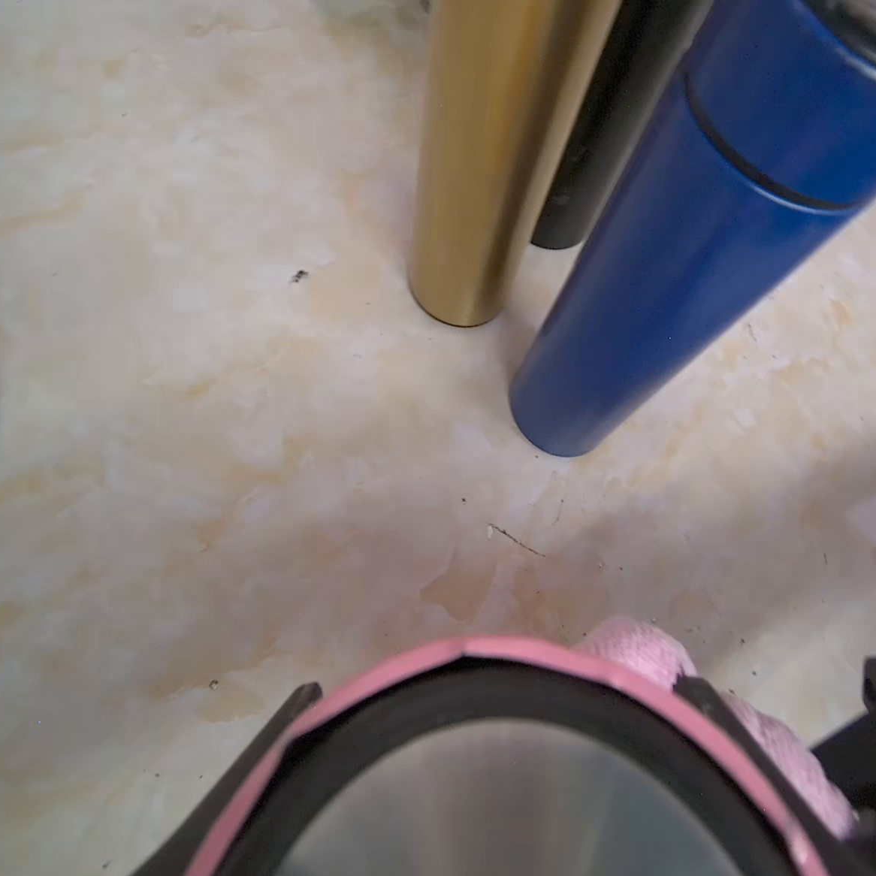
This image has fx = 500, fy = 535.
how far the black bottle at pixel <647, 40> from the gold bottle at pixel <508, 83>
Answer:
95 mm
